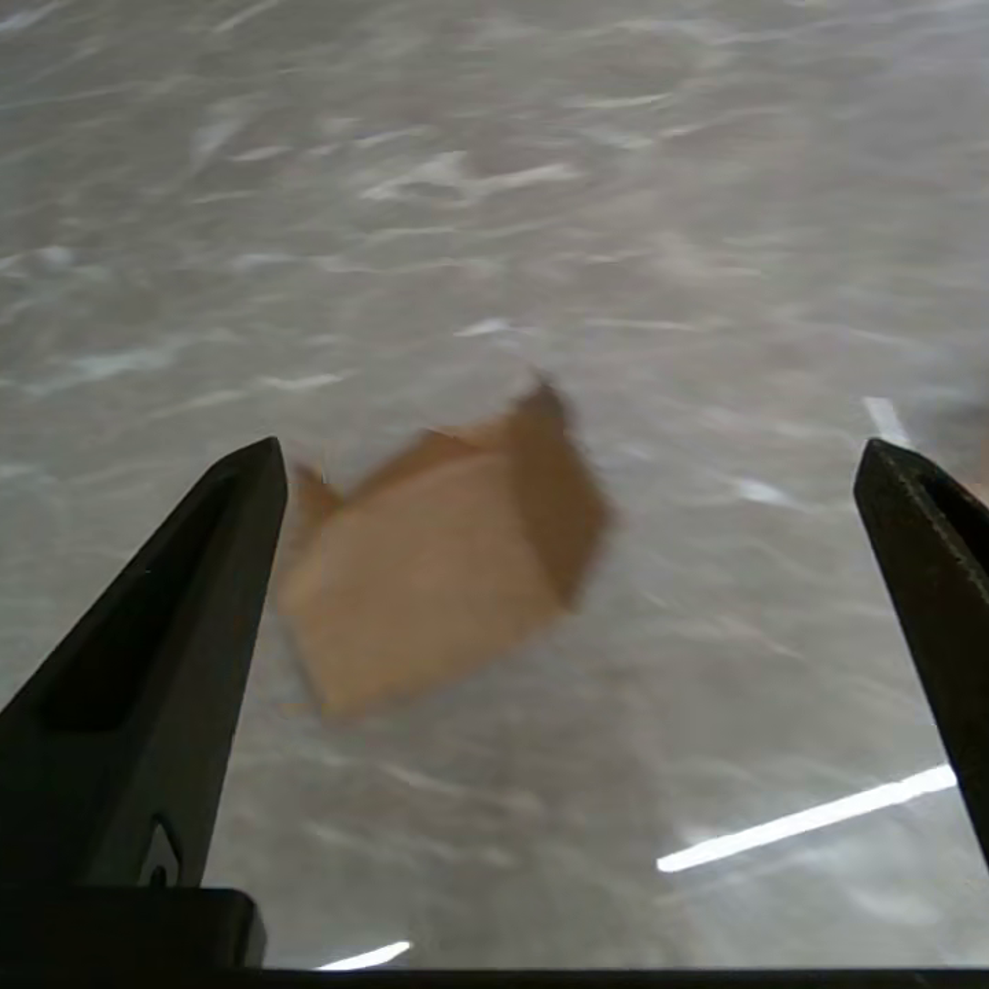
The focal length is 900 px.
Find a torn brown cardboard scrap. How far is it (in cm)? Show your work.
Pixel: (438, 565)
Edges: (282, 609), (601, 494)
Size in the image = √((601 − 282)² + (609 − 494)²) = 339 px
Real size ≈ 10.9 cm
Depth = focal length × real size ÷ size in the image = 900 × 10.9 ÷ 339 = 28.9 cm
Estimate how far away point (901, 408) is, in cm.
30.6
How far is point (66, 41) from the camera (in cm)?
37.5
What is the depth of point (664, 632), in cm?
27.7
